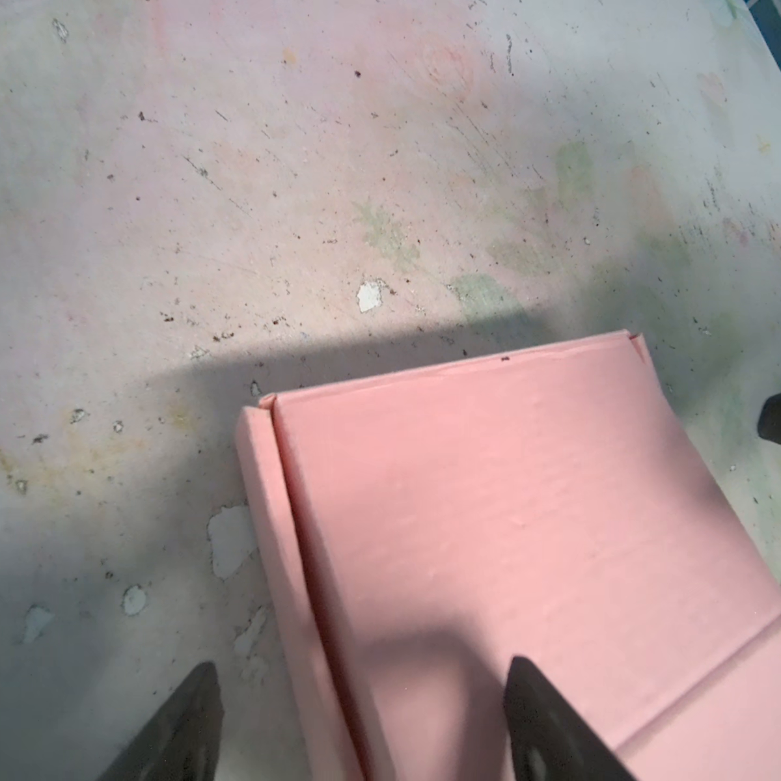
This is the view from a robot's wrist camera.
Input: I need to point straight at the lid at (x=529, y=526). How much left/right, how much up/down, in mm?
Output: right: 47 millimeters, then up: 12 millimeters
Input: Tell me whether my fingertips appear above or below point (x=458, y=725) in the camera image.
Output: above
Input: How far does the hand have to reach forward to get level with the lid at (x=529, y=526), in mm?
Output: 33 millimeters
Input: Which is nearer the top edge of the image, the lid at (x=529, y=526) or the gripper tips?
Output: the lid at (x=529, y=526)
